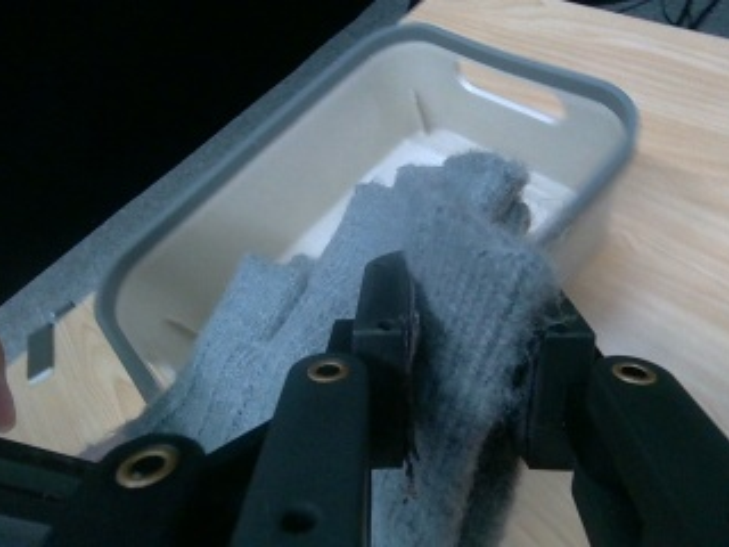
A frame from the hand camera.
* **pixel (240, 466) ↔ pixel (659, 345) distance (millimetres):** 255
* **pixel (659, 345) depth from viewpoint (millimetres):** 252
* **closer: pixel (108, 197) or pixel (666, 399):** pixel (666, 399)
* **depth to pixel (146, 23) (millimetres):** 1164
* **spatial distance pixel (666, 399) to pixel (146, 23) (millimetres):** 1357
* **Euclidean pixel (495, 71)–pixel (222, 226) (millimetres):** 197
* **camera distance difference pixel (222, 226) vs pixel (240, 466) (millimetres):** 264
